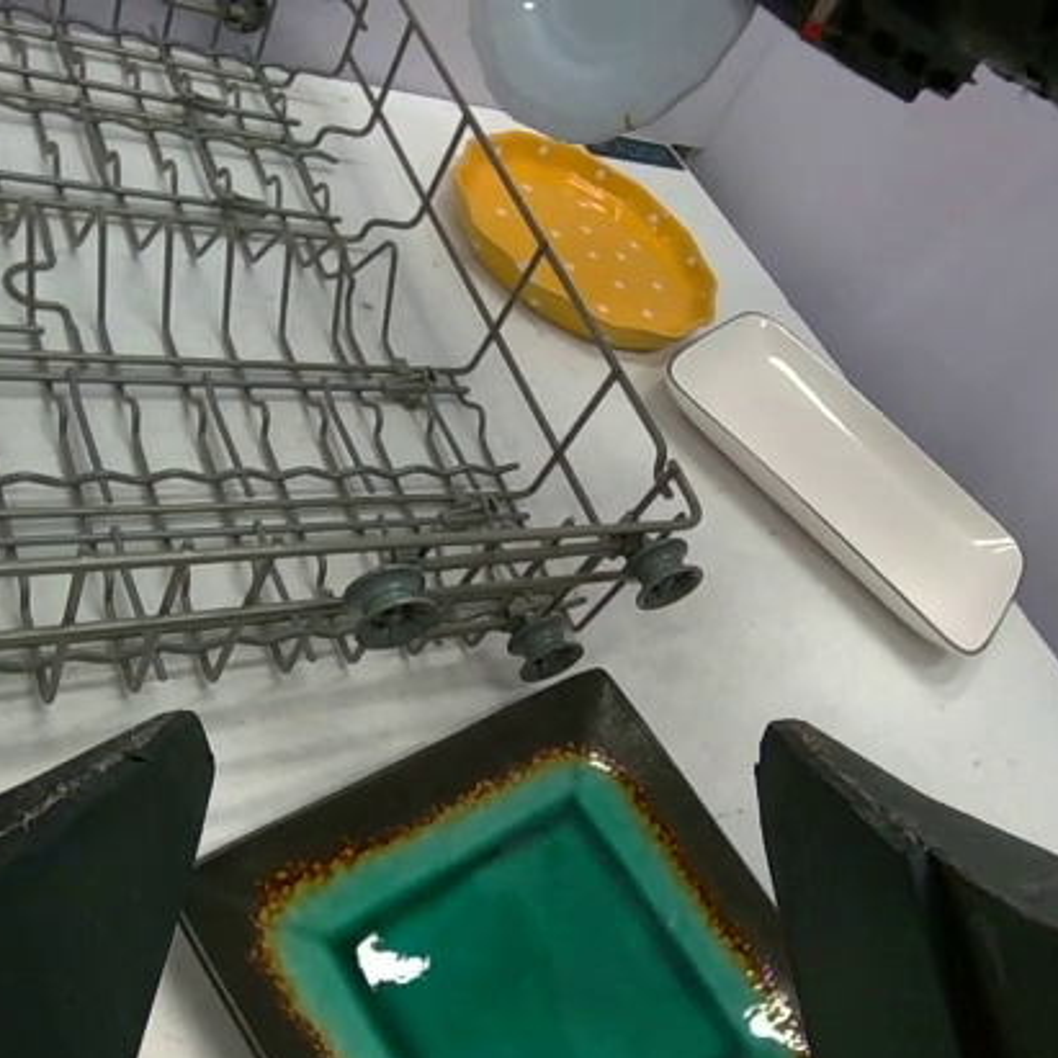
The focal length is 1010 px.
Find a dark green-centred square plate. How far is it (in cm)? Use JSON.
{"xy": [495, 966], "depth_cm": 35.8}
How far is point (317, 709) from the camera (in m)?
0.397
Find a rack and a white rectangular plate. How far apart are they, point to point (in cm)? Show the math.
Rack: at (117, 371), depth ~ 44.3 cm
White rectangular plate: at (765, 397), depth ~ 66.9 cm
Gap across the image ~ 34.4 cm
Depth gap = 66.9 - 44.3 = 22.6 cm
Straight-line distance = sqrt(gap across the image**2 + depth gap**2) = sqrt(34.4**2 + 22.6**2) = 41.2 cm
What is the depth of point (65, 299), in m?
0.453
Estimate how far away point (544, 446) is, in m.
0.548
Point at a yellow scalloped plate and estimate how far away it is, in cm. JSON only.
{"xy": [644, 281], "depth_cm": 68.2}
